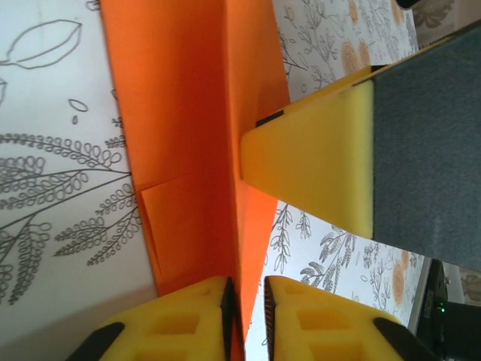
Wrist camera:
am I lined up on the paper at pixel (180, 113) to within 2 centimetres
No

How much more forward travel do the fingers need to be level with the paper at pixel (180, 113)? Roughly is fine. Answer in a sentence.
The approach depth from the fingertips to the paper at pixel (180, 113) is about 3 centimetres.

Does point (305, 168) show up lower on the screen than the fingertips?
No.

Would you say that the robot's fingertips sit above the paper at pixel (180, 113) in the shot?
No.

